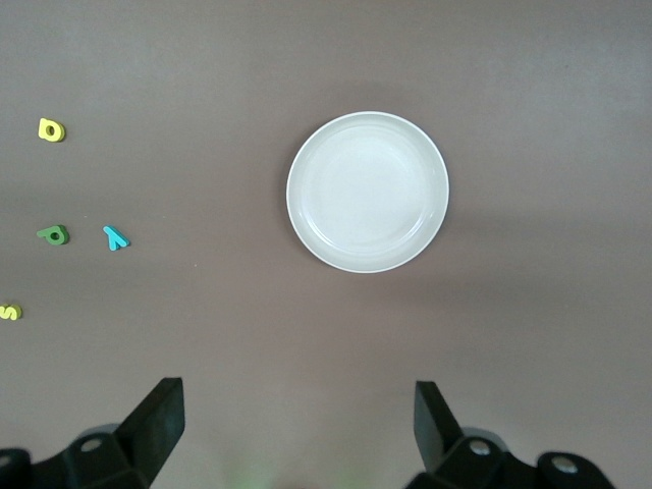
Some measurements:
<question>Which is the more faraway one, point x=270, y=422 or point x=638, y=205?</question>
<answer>Point x=270, y=422.</answer>
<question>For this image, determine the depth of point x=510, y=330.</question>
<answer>21.9 inches.</answer>
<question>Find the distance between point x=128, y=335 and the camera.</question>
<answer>21.9 inches.</answer>
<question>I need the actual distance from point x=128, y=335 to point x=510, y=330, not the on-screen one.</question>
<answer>21.3 inches.</answer>
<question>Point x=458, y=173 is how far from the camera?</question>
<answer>19.5 inches.</answer>
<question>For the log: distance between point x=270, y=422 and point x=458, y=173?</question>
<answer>17.8 inches.</answer>
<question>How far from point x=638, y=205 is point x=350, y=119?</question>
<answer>15.4 inches.</answer>
